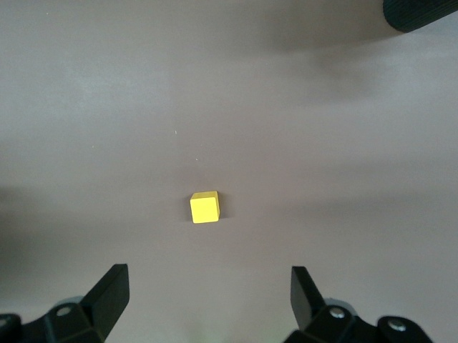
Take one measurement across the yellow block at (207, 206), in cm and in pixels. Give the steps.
True size ~ 5.2 cm
Edge pixels: (191, 208), (218, 205)
Apparent size = sqrt((218 - 191)**2 + (208 - 205)**2) = 27 px
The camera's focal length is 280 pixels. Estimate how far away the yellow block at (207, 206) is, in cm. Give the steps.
Depth = focal length * true size / apparent size = 280 * 5.2 / 27 = 53.9 cm
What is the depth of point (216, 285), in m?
0.622
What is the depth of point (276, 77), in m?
0.528
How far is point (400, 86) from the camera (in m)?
0.525
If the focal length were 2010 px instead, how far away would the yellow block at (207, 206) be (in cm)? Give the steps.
Depth = focal length * true size / apparent size = 2010 * 5.2 / 27 = 387.1 cm
